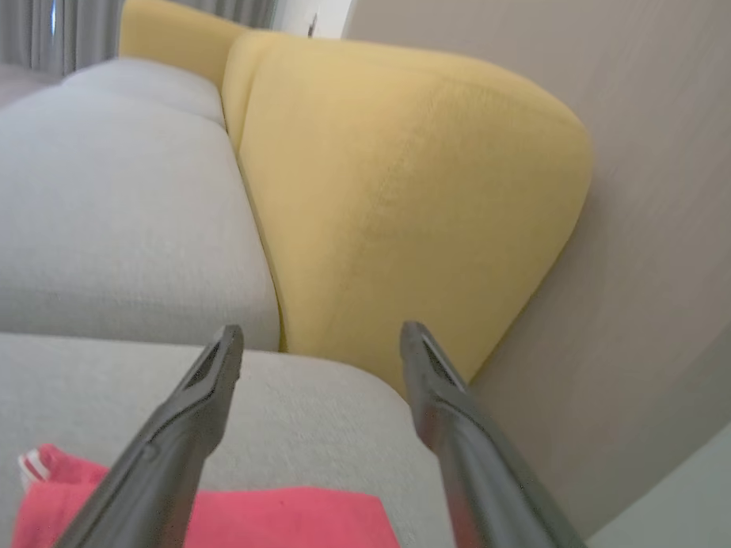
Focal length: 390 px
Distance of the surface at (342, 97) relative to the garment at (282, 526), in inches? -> 19.7 in
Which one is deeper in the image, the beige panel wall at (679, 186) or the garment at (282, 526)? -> the beige panel wall
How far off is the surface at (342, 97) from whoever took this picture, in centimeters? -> 53.1 cm
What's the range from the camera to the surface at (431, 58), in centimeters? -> 47.6 cm
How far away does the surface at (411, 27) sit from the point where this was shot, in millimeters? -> 1075 mm
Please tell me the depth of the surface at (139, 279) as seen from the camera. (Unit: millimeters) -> 429 mm
